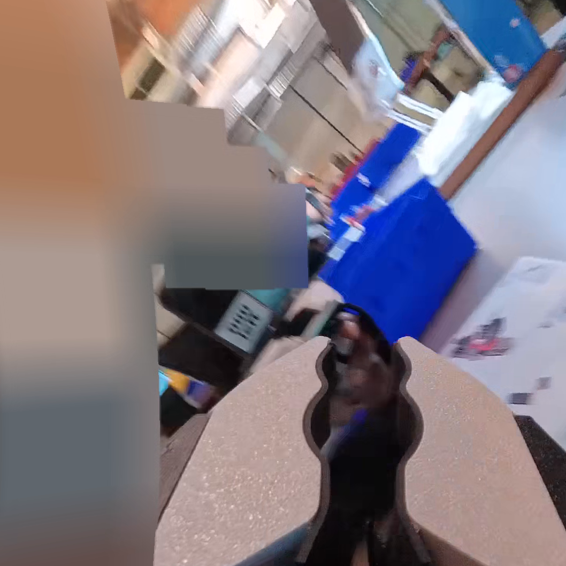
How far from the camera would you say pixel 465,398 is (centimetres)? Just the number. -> 9.1
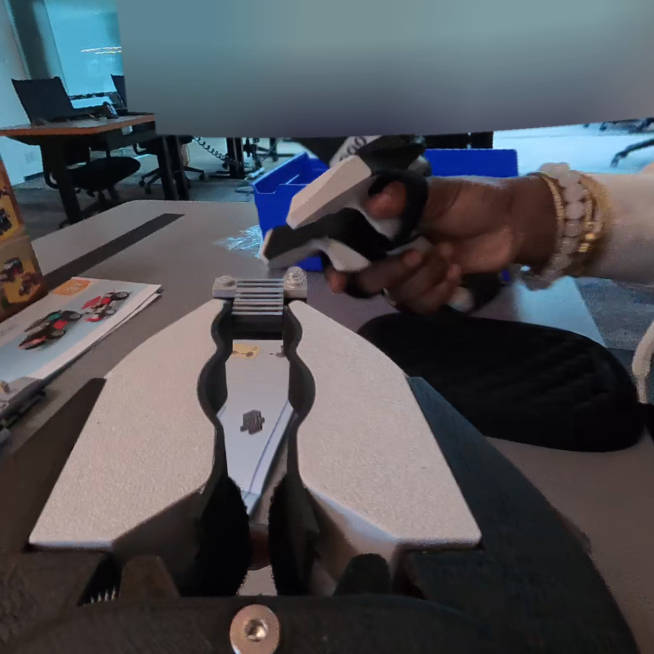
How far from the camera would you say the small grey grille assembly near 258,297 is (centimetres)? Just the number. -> 13.6
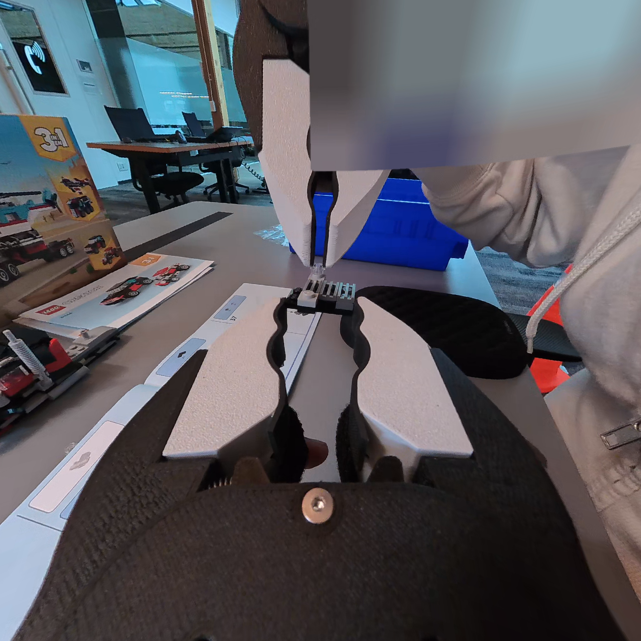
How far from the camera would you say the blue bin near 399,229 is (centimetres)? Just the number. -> 40.2
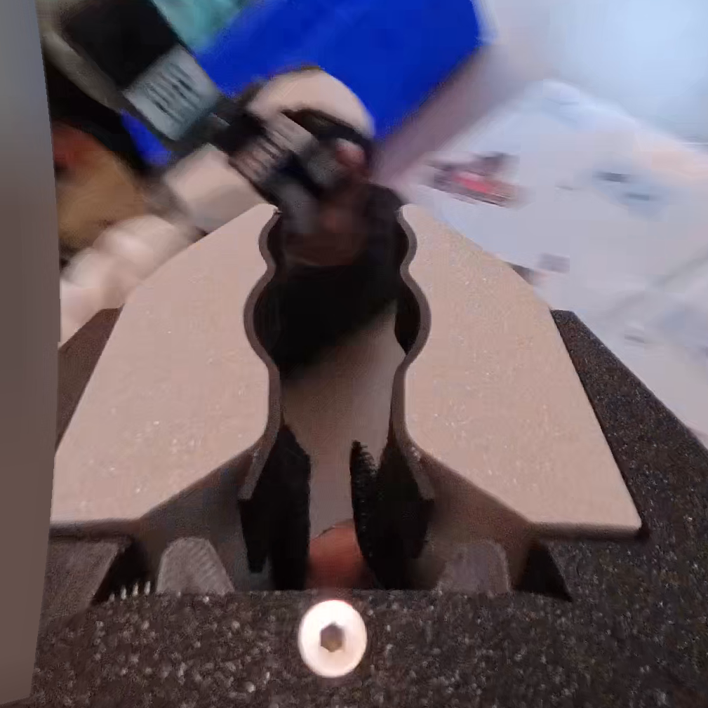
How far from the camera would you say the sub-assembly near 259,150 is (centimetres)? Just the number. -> 25.2
